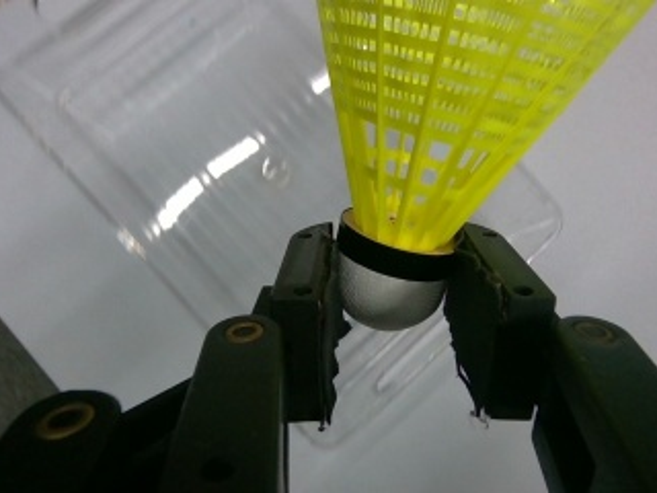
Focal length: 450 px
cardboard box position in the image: no cardboard box visible
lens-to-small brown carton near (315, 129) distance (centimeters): not found
